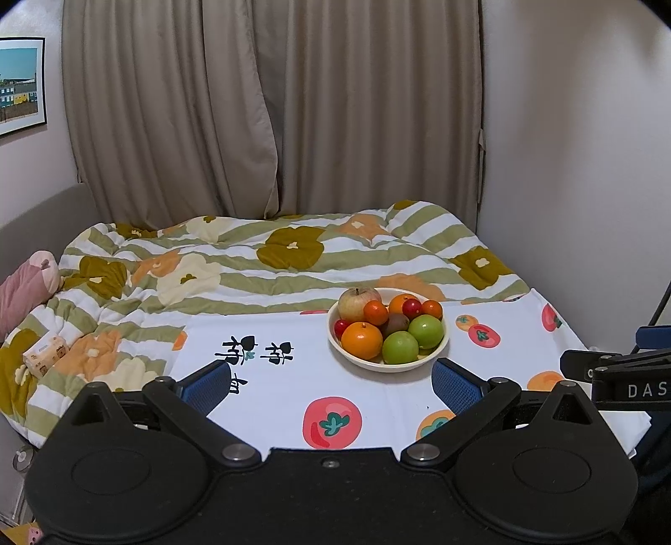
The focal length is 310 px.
Q: Where in the image do you see a green-striped flowered quilt, and how far from the camera (in inches)? Don't guess: give 'can't see it' if it isn't shown.
A: (251,268), 42.7 inches
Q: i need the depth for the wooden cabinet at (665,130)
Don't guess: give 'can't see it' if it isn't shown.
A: can't see it
Q: So how far away from us is the surface at (194,289) in this picture?
A: 38.6 inches
Q: Find an apple and give the pixel. Don't guess: give 'can't see it' if it isn't shown.
A: (357,302)
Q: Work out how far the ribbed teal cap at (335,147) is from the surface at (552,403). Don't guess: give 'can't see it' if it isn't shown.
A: can't see it
